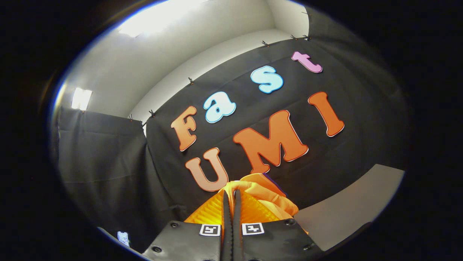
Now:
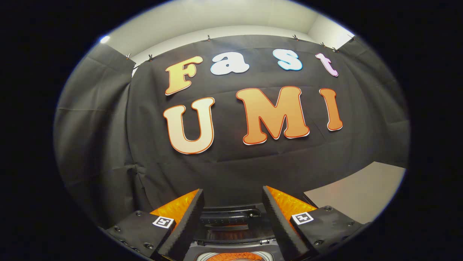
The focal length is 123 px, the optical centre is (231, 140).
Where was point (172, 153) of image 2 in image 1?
[202, 192]
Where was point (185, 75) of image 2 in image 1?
[189, 130]
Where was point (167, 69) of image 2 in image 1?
[172, 125]
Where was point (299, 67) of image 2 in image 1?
[280, 83]
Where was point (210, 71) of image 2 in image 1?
[206, 121]
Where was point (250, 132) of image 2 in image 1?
[254, 167]
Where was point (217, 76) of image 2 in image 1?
[213, 124]
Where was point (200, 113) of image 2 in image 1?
[212, 161]
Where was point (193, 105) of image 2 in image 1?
[204, 156]
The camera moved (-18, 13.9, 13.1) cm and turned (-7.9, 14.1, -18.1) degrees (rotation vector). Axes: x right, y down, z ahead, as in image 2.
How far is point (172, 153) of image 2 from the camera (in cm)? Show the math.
In image 1: (202, 192)
Lens distortion: too large to triangulate
Depth by eye ≈ 68.8 cm
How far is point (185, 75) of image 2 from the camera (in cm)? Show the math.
In image 1: (189, 130)
Lens distortion: too large to triangulate
Depth by eye ≈ 69.7 cm
